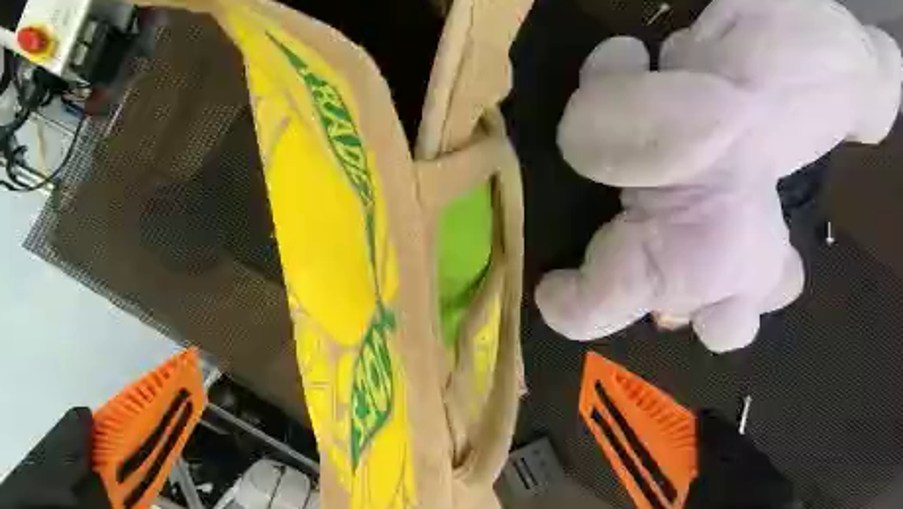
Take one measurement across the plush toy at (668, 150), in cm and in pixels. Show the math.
Actual size ≈ 17.2 cm
Edge pixels: (572, 97), (780, 212)
Size in pixels = √((780 - 572)² + (212 - 97)²) = 238 px
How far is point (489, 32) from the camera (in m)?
0.176
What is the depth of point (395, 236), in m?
0.202
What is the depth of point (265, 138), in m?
0.414
